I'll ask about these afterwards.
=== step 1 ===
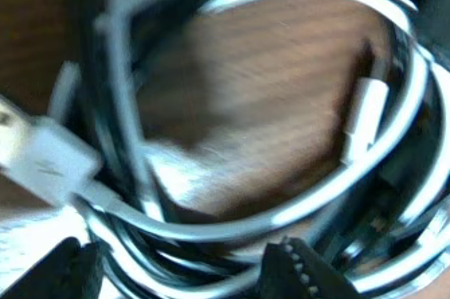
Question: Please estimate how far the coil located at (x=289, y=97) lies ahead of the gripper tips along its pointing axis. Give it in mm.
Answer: Close to 40 mm.

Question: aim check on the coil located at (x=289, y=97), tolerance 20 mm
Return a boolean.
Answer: False

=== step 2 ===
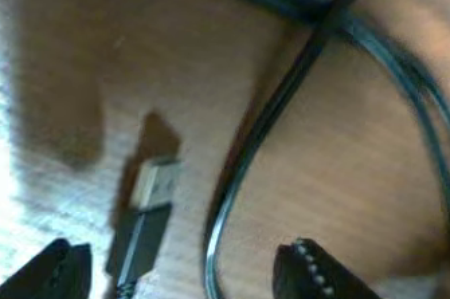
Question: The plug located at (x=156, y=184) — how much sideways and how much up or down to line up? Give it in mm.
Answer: Translate 7 mm to the left and 2 mm up.

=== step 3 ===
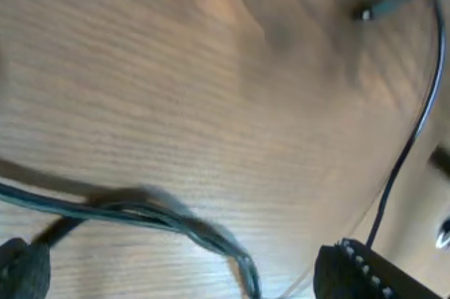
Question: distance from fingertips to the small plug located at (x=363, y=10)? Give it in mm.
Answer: Close to 191 mm.

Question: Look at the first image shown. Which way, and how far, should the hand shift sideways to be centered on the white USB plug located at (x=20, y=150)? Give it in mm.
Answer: 31 mm to the left to line up with the white USB plug located at (x=20, y=150).

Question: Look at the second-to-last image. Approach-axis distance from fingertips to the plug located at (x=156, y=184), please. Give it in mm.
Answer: Close to 27 mm.

